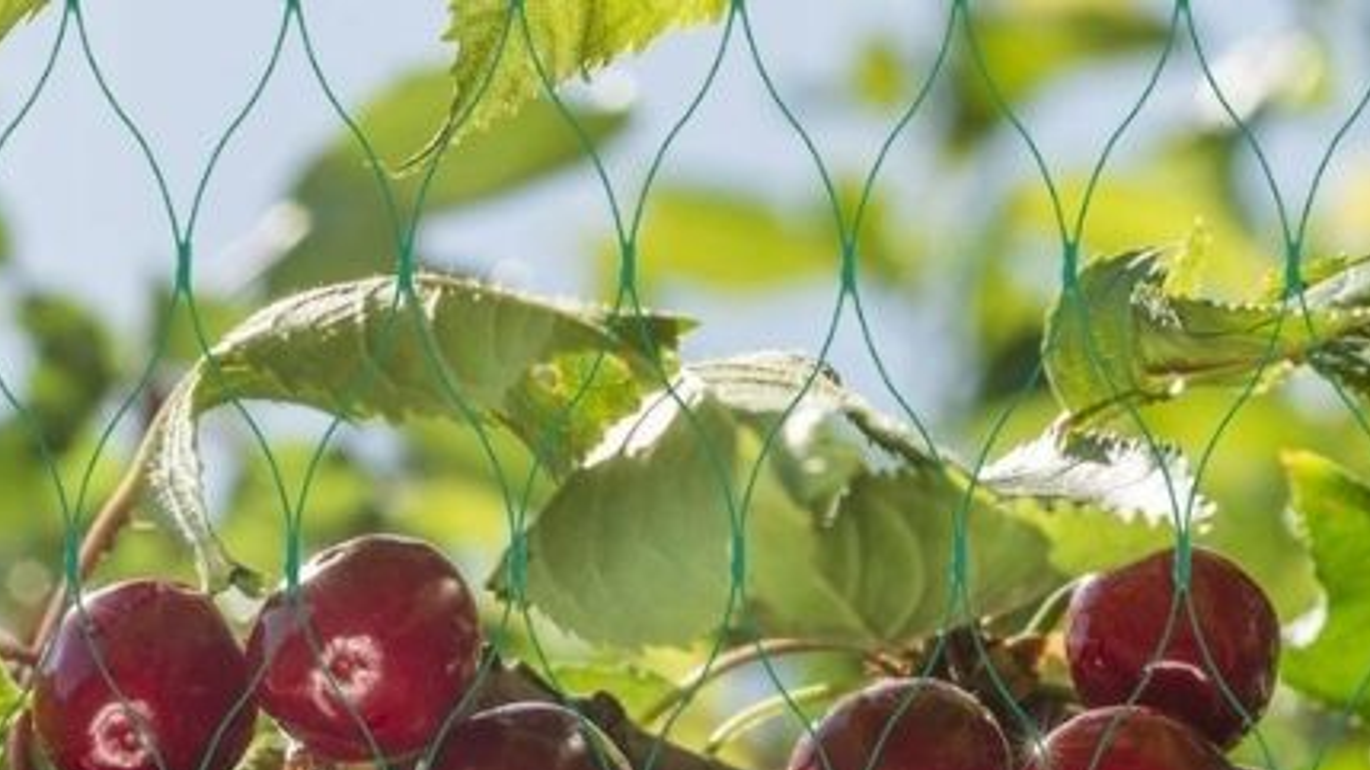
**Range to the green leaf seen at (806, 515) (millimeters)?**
Its depth is about 544 millimeters.

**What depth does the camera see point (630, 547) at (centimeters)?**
The camera is 55.0 centimeters from point (630, 547).

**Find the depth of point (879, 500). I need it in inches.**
Looks like 21.7 inches.

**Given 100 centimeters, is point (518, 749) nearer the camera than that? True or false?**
true

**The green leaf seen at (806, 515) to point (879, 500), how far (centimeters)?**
Close to 1.0 centimeters.

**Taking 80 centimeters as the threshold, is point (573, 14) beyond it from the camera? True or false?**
false

